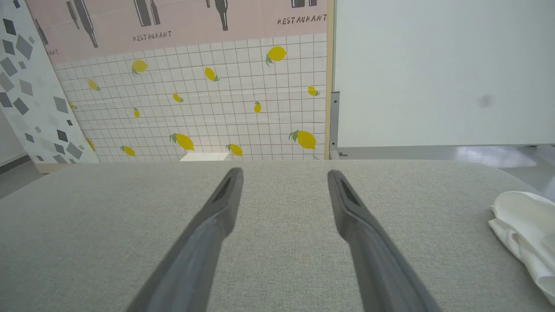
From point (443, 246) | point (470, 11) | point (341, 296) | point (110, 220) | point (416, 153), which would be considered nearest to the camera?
point (341, 296)

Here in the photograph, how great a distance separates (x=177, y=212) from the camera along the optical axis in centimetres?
31.7

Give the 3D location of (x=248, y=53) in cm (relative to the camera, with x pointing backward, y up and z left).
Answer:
(-83.0, 40.3, 11.2)

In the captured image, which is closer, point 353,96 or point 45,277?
point 45,277

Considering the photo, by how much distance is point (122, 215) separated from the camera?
0.323 metres

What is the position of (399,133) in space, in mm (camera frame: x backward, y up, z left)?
(-1067, 112, -622)

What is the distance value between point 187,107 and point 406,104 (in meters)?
1.029

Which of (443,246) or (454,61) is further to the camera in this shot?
(454,61)

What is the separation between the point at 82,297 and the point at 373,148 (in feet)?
3.871

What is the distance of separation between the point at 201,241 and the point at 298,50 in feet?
2.797

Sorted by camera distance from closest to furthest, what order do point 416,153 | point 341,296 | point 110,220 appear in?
point 341,296, point 110,220, point 416,153

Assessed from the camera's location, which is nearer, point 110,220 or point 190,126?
point 110,220

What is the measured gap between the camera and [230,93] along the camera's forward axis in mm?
914

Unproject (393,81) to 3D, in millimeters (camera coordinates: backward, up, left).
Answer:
(-964, 339, -532)

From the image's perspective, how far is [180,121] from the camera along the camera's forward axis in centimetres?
101.1

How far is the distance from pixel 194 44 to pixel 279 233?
0.863 m

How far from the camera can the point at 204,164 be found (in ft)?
1.522

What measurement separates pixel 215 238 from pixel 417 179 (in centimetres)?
38.7

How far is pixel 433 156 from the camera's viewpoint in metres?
1.097

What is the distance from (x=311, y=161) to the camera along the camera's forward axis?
17.22 inches

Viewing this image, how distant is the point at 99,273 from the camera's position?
0.231 meters

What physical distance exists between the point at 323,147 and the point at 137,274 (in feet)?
2.757

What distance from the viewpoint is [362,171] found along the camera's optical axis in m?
0.387
